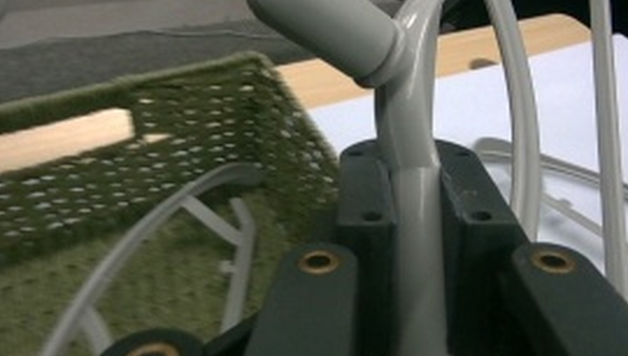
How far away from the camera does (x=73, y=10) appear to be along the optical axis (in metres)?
1.725

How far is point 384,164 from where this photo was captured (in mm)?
99

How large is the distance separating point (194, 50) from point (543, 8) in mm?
1101

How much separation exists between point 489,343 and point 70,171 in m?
0.321

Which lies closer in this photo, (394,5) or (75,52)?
(75,52)

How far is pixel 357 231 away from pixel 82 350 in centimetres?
29.5

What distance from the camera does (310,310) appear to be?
0.063 meters

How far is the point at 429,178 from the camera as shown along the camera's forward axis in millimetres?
92

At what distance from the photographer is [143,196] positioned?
384 mm

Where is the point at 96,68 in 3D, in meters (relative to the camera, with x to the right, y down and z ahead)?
(-0.641, -0.327, 1.547)

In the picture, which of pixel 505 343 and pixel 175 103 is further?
pixel 175 103

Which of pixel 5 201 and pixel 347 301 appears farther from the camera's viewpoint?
pixel 5 201

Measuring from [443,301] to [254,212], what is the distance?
323 millimetres

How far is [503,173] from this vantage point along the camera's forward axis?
46.3 cm

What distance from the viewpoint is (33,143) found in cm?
42.5

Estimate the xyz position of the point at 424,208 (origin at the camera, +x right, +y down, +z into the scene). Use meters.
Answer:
(0.020, 0.005, 0.090)

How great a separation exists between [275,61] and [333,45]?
1.646 m

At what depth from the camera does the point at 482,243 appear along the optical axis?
0.077 metres

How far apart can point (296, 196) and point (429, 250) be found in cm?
27.5

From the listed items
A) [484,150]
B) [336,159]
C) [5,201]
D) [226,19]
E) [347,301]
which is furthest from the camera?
[226,19]

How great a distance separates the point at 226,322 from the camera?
0.335 m

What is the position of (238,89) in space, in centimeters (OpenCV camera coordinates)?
(-5.2, -6.3, 36.0)

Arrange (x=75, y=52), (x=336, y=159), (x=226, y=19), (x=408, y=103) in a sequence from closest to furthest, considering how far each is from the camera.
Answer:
(x=408, y=103)
(x=336, y=159)
(x=75, y=52)
(x=226, y=19)
